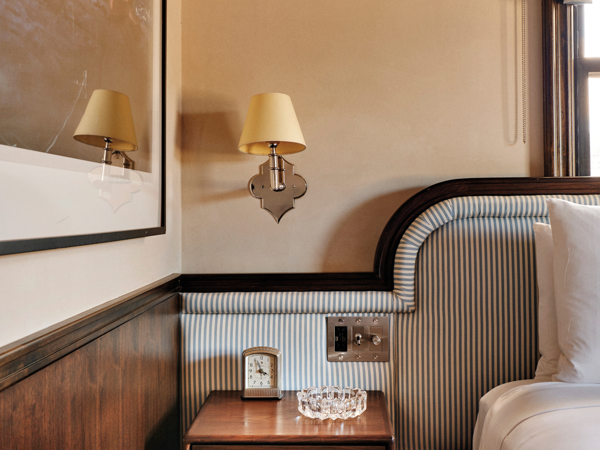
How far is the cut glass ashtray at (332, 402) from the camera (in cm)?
144.9
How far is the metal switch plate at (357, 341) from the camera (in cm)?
168.5
